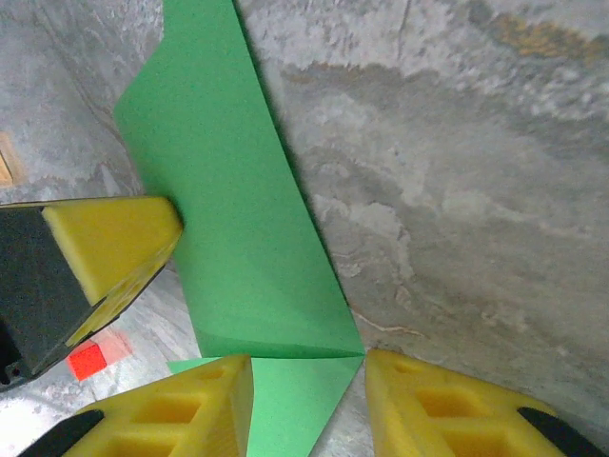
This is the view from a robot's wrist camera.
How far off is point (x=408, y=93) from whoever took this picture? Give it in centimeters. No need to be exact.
The camera is 6 centimeters from point (x=408, y=93).
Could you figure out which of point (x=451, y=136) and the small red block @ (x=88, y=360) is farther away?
The farther one is the small red block @ (x=88, y=360).
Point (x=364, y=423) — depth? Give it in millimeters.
It's 105 millimeters away.
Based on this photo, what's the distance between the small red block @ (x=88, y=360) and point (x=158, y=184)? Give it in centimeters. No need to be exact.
About 36 centimeters.
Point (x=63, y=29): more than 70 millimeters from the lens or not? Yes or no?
yes
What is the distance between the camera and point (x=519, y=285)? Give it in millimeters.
Its depth is about 61 millimeters.
